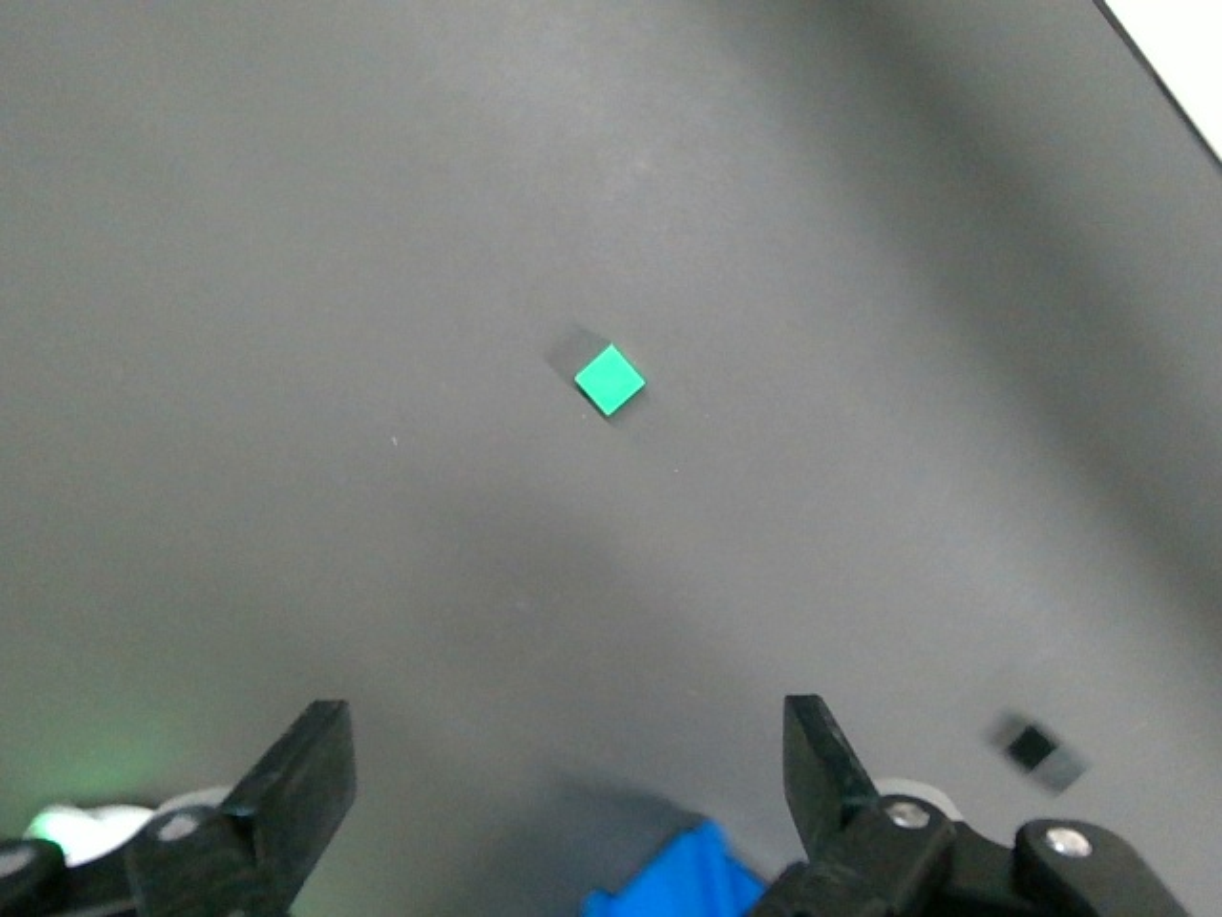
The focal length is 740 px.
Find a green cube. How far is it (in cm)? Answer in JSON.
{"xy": [608, 381], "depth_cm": 52.1}
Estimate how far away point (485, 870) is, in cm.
63.8
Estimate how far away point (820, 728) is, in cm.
13.1
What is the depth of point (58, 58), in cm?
49.6
